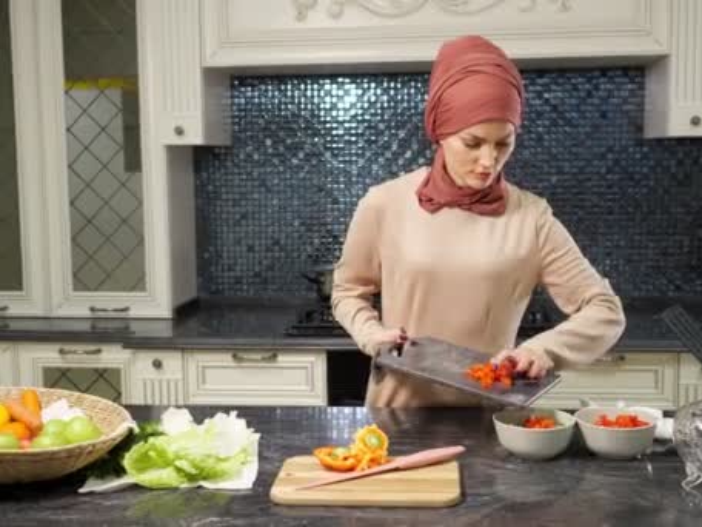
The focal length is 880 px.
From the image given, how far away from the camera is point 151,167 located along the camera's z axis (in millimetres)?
3024

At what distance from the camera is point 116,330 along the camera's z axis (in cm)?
291

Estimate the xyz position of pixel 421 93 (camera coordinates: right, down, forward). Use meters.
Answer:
(0.27, -0.64, 3.31)

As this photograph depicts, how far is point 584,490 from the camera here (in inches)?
53.3

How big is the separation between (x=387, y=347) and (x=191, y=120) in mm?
1519

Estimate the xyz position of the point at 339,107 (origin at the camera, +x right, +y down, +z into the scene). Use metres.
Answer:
(-0.04, -0.60, 3.35)

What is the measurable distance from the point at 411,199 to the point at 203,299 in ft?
5.58

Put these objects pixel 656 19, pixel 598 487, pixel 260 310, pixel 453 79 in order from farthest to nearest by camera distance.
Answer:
pixel 260 310 → pixel 656 19 → pixel 453 79 → pixel 598 487

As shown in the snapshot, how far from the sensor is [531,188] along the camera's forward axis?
3314 millimetres

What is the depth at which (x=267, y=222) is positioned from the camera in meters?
3.44

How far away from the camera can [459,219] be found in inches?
75.1

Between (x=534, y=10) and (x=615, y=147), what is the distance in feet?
2.23

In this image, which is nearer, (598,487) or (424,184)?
(598,487)

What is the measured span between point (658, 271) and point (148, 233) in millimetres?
1889

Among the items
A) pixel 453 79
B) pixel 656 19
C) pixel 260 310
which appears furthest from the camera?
pixel 260 310

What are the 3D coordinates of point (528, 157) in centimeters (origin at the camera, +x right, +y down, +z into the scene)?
(67, -40, 330)

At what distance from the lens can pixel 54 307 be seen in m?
3.13

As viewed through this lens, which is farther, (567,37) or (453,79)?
(567,37)

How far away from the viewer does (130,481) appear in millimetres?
1394

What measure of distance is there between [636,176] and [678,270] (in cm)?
39

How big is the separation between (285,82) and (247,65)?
0.41 metres

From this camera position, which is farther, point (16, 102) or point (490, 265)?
point (16, 102)

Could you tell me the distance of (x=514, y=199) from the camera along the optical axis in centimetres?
193
